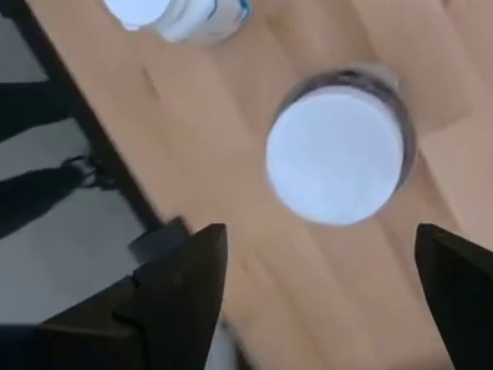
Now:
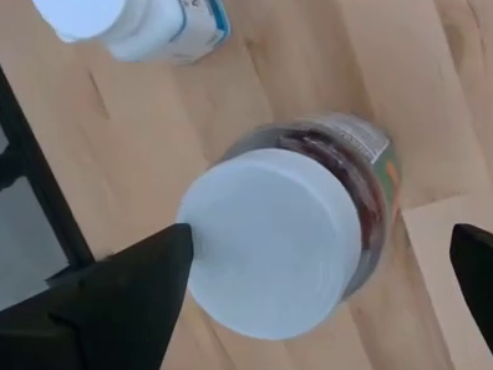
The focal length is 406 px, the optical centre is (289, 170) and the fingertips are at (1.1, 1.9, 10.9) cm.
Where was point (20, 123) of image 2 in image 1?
[91, 119]
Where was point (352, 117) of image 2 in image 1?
[368, 62]
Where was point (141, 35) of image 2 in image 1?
[185, 17]
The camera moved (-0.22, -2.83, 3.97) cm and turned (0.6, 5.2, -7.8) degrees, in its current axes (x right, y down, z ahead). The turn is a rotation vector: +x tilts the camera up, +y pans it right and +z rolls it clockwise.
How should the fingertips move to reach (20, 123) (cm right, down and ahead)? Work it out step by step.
Match in image 1: (91, 119)
Lens distortion: small
Without the rotation = (91, 119) rotated by (-0.6, -5.2, 7.8) degrees = (53, 91)
Parallax in x = 53 - 20 = 33 px
Pixels from centre = 53 - 289 = -236 px
Depth = (focal length × move right - pixels from centre × move ahead) / parallax = (406 × (-0.22) - (-236) × 3.97) / 33 = (-89.32 - (-936.92)) / 33 = 847.6 / 33 = 25.7 cm
Right of the camera ≈ -17.2 cm
Down from the camera ≈ -3.0 cm
From the fingertips = (right, down, depth) - fingertips = (-17.2, -3.0, 25.7) - (1.1, 1.9, 10.9) = (-18.3, -4.9, 14.8) cm
Between the fingers? no
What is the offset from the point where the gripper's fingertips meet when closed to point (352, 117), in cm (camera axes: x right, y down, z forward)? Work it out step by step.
Match in image 1: (368, 62)
Lens distortion: small
Without the rotation = (368, 62) rotated by (-0.6, -5.2, 7.8) degrees = (344, 77)
Parallax in y = 77 - 117 = -40 px
Pixels from centre = 77 - 170 = -93 px
Depth = (focal length × move down - pixels from centre × move ahead) / parallax = (406 × (-2.83) - (-93) × 3.97) / (-40) = (-1148.98 - (-369.21)) / (-40) = -779.77 / (-40) = 19.5 cm
Right of the camera = (x - centre x) × depth / focal length = (352 - 289) × 19.5 / 406 = 3.0 cm
Down from the camera = (y - centre y) × depth / focal length = (117 - 170) × 19.5 / 406 = -2.5 cm
From the fingertips = (right, down, depth) - fingertips = (3.0, -2.5, 19.5) - (1.1, 1.9, 10.9) = (1.9, -4.4, 8.6) cm
Between the fingers? no
